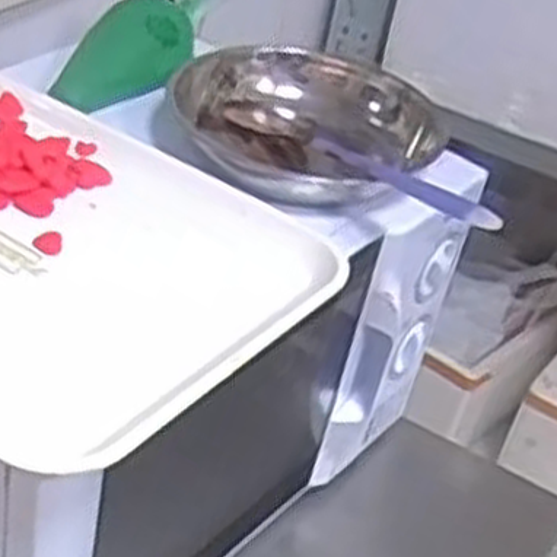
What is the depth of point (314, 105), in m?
0.759
